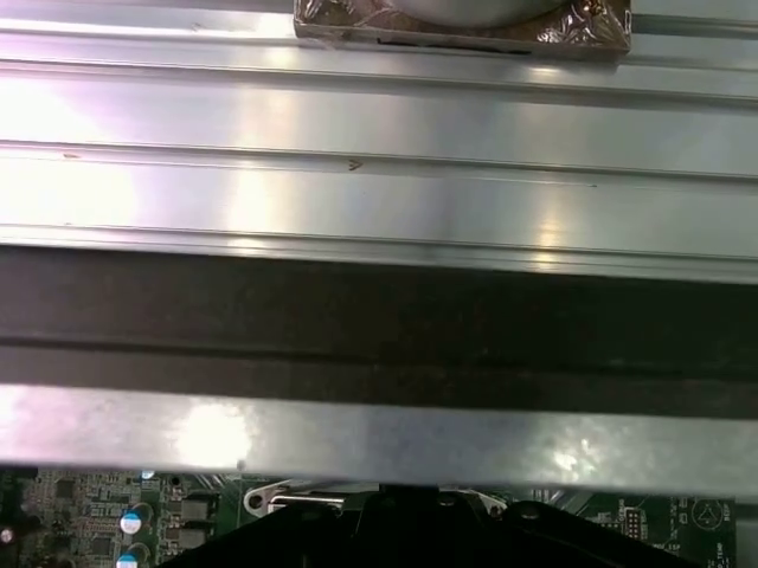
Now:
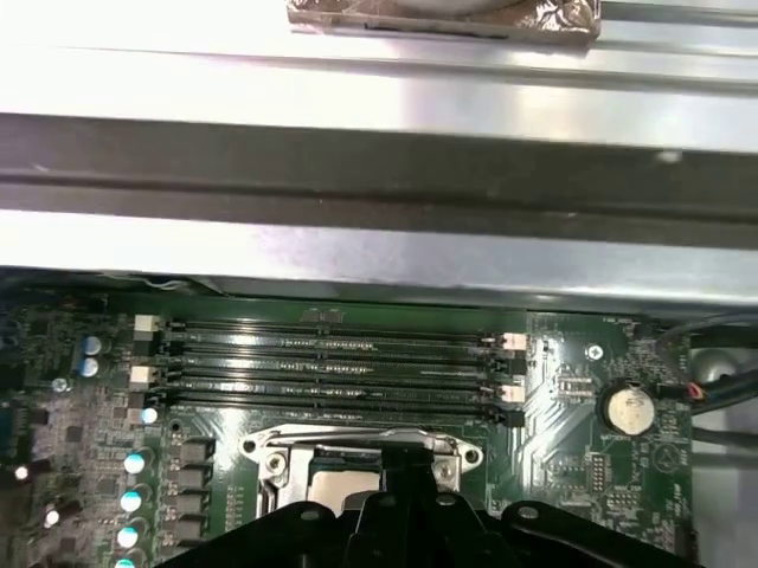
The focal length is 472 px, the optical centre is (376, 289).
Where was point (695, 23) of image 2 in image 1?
[733, 35]
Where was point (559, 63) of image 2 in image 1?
[586, 80]
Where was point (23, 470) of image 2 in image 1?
[7, 533]
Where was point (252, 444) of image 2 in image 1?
[259, 499]
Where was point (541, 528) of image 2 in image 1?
on the gripper
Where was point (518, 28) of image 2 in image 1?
[541, 44]
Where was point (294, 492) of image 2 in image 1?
hidden
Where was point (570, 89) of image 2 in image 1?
[597, 108]
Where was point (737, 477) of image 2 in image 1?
out of view
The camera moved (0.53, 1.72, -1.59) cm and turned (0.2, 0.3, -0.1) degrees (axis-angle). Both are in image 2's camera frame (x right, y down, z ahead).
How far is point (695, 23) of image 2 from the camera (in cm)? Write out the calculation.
Same point in image 1: (733, 35)
Lens distortion: small
Corrected for the turn = (733, 35) rotated by (-0.2, -0.3, 0.1) degrees = (729, 39)
Parallax in x = 729 - 695 = 34 px
Pixels from centre = 729 - 376 = 353 px
Depth = (focal length * move right - pixels from centre * move ahead) / parallax = (472 * 0.53 - 353 * (-1.59)) / 34 = (250.16 - (-561.27)) / 34 = 811.43 / 34 = 23.9 cm
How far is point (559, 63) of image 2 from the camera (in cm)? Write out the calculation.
Same point in image 1: (586, 80)
Lens distortion: small
Corrected for the turn = (586, 80) rotated by (-0.2, -0.3, 0.1) degrees = (583, 83)
Parallax in x = 583 - 559 = 24 px
Pixels from centre = 583 - 376 = 207 px
Depth = (focal length * move right - pixels from centre * move ahead) / parallax = (472 * 0.53 - 207 * (-1.59)) / 24 = (250.16 - (-329.13)) / 24 = 579.29 / 24 = 24.1 cm
